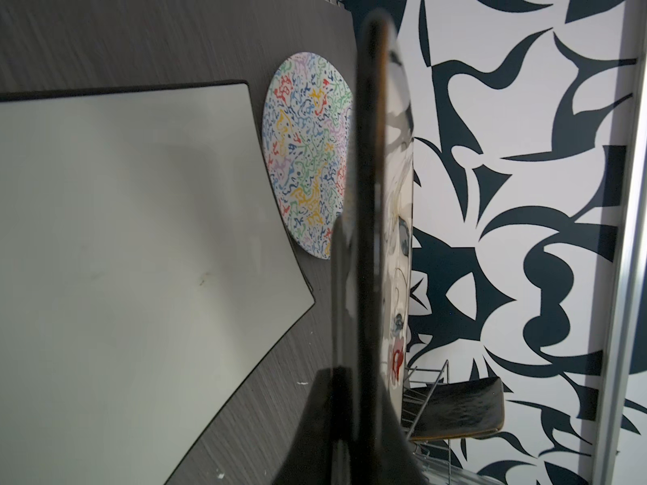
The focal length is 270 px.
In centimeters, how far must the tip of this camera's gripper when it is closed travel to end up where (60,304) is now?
17.2

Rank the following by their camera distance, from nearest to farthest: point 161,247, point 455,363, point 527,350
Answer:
point 161,247 → point 527,350 → point 455,363

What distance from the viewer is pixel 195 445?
0.774ft

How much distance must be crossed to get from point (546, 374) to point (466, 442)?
34.3 centimetres

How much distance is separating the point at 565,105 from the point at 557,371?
507mm

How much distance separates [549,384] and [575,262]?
292 mm

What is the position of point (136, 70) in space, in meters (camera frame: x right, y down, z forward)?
(-0.128, -0.111, 0.194)

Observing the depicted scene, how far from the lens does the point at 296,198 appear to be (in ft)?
1.076

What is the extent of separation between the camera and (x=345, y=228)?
74mm

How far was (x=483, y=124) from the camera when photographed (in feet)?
1.455

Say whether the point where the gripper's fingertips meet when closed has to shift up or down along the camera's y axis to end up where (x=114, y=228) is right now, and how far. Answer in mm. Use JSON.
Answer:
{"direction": "up", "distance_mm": 57}

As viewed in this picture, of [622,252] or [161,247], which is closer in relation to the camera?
[161,247]

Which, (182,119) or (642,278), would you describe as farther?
(642,278)

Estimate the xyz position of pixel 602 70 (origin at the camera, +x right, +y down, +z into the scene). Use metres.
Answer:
(0.395, -0.228, 0.342)

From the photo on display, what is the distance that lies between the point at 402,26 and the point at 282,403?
56.4 cm

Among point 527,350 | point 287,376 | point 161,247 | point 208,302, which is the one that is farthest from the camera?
point 527,350

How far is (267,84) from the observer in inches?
11.52

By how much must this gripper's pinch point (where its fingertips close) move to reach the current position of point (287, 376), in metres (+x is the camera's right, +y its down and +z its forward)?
(-0.048, 0.099, 0.231)

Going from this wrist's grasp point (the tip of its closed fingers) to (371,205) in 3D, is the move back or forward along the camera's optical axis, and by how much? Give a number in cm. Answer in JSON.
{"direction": "back", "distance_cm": 3.5}

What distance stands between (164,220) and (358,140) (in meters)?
0.196

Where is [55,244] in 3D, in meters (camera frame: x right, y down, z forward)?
(-0.149, 0.001, 0.165)

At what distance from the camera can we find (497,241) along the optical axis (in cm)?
51.1

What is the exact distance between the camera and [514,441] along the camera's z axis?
687 millimetres

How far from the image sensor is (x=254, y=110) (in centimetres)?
27.8

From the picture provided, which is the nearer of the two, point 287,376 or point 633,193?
point 287,376

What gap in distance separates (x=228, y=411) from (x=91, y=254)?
6.69 inches

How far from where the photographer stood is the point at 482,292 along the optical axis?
0.569m
